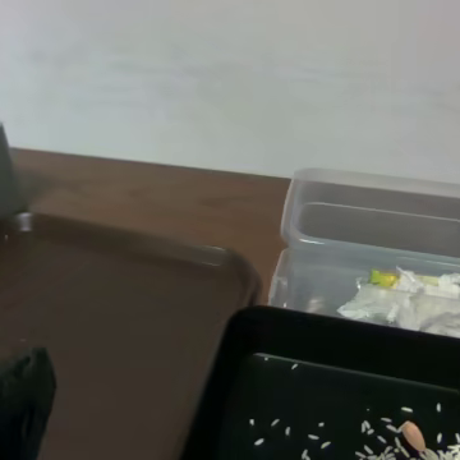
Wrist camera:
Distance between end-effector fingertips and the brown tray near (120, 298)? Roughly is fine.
Approximately 29 centimeters
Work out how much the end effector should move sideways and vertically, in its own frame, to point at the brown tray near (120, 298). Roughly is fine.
Left: 11 centimeters and down: 14 centimeters
